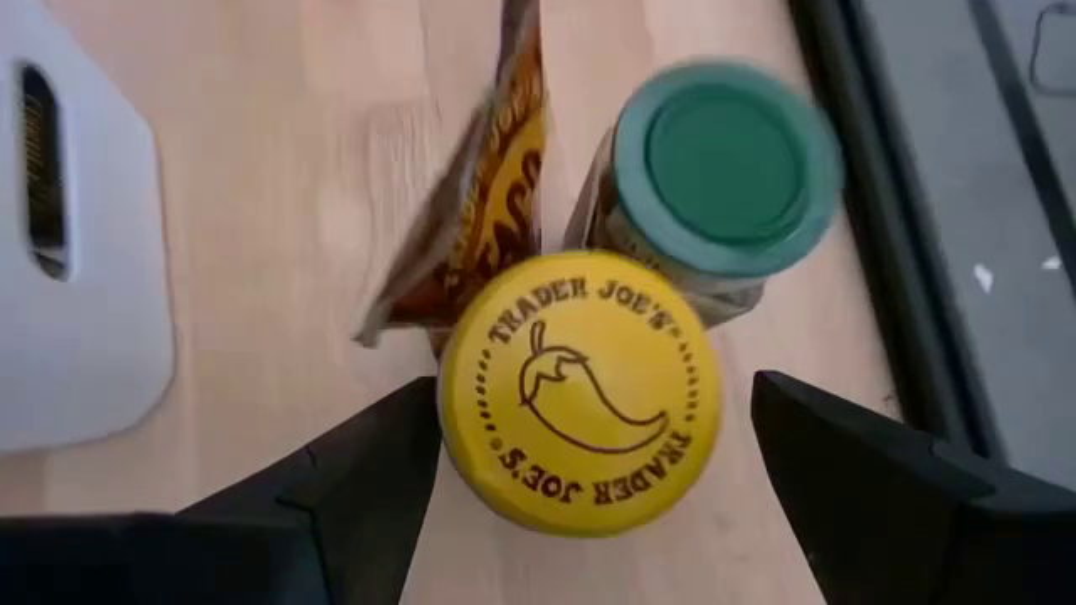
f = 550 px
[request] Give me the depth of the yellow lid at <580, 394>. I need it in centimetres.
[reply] Roughly 8 cm from the viewpoint.
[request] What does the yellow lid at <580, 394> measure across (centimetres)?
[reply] Roughly 5 cm.
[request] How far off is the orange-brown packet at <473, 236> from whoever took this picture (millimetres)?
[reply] I'd estimate 85 mm.
